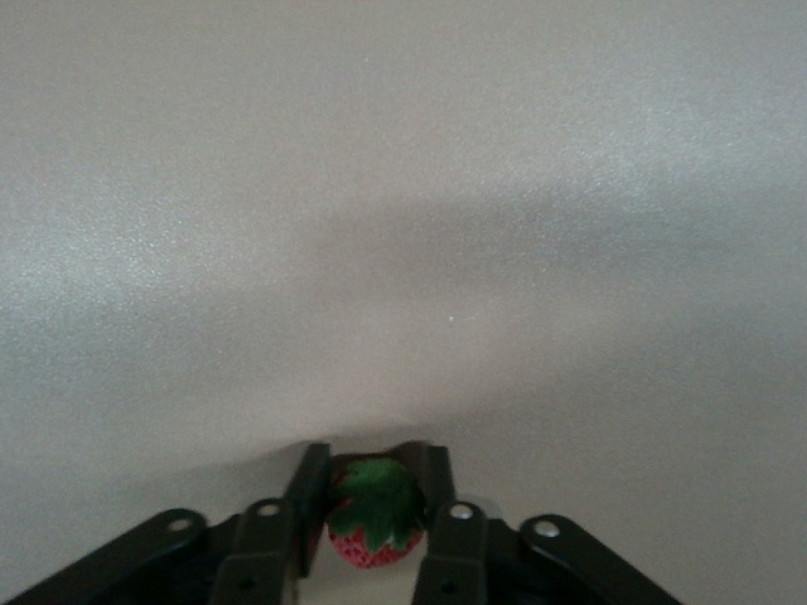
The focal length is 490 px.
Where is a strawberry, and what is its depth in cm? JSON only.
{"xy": [376, 517], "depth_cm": 13.7}
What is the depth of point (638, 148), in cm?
15.7
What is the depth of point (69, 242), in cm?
14.6
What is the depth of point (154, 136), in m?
0.14
